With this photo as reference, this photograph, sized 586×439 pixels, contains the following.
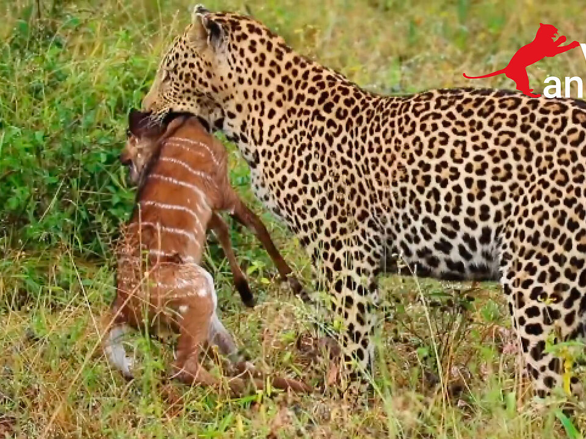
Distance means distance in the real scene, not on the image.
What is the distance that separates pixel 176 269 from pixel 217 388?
55cm

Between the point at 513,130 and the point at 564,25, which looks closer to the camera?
the point at 513,130

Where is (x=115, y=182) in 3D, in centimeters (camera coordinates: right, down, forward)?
(-86, -18, 1460)

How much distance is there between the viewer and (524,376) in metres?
11.4

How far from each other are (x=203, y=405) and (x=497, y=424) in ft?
5.03

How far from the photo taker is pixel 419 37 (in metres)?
21.5

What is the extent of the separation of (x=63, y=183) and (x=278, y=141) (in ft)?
7.52

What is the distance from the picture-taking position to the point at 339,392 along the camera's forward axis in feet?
40.3

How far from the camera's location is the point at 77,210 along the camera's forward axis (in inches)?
572

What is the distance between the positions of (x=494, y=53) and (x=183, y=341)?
10294 mm

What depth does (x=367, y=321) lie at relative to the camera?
1228 centimetres

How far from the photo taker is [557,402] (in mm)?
9952

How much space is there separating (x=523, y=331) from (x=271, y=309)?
1.76 m

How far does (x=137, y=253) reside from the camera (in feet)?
40.5

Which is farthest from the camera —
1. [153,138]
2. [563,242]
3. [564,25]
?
[564,25]

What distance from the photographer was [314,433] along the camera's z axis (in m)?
11.1

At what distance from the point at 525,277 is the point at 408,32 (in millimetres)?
10576

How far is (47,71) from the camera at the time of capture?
15744 millimetres

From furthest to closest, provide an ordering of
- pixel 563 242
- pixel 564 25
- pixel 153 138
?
pixel 564 25 → pixel 153 138 → pixel 563 242

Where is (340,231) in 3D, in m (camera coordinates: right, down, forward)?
(0.19, 0.05, 12.29)

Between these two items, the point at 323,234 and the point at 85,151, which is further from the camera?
the point at 85,151

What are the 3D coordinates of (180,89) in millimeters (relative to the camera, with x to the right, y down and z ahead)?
(-486, -563, 13157)

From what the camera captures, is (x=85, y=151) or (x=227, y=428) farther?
(x=85, y=151)
